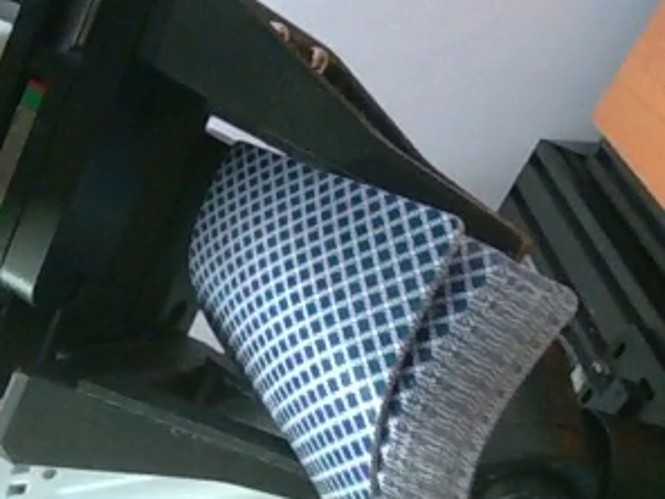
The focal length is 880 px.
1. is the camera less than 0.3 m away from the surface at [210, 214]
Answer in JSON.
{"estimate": true}
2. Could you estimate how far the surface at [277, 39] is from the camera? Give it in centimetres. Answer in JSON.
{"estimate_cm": 16.0}
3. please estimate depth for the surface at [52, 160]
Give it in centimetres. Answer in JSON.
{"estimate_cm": 16.9}
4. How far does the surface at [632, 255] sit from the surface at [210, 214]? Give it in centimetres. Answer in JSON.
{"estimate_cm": 38.7}
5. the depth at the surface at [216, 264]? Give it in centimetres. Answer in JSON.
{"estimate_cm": 17.7}
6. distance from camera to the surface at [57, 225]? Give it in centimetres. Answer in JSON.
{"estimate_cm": 16.8}
